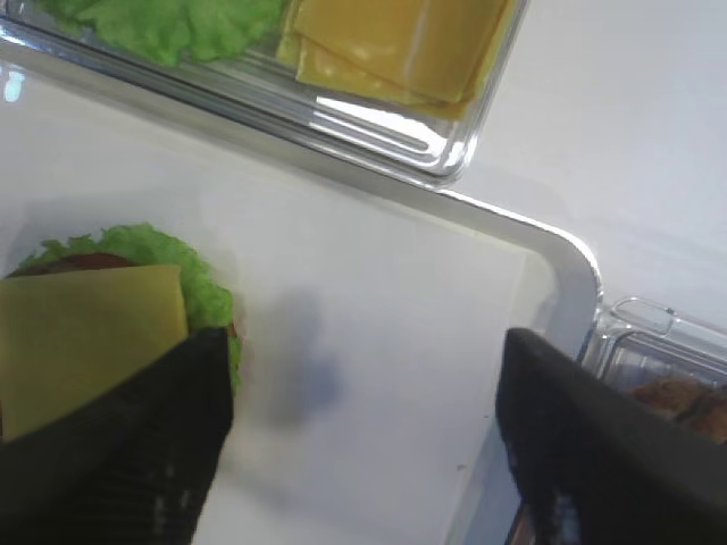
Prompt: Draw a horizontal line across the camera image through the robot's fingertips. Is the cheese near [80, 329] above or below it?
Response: above

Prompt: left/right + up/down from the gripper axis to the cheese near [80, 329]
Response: left: 4.6 inches / down: 1.5 inches

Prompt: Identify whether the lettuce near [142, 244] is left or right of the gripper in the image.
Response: left

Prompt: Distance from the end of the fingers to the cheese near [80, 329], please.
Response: 6.2 inches

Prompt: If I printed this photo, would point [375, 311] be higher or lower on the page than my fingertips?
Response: higher

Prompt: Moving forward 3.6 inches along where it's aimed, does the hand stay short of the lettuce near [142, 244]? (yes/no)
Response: yes

